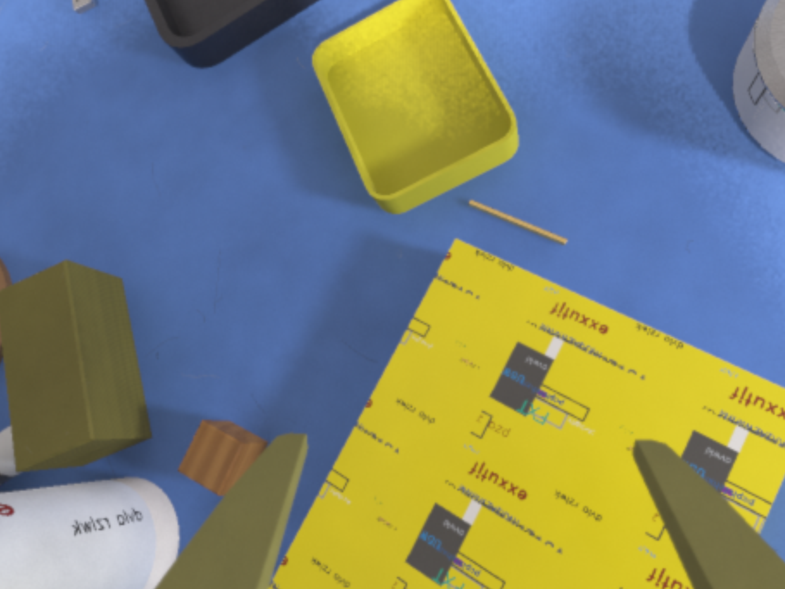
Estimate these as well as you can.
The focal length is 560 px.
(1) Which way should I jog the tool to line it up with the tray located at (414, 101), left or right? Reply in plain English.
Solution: The answer is left.
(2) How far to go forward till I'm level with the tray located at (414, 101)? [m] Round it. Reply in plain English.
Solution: Estimated 0.18 metres.
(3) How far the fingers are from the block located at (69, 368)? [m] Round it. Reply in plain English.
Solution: 0.19 metres from the fingertips.
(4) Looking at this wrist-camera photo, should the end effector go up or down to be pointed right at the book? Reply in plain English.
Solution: Needs to go down.
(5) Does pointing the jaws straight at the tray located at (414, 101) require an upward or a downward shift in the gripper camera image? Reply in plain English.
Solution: Up, in the camera frame.
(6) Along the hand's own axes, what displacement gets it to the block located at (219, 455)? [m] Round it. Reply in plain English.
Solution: Estimate: 0.09 metres left, 0.07 metres down and 0.08 metres forward.
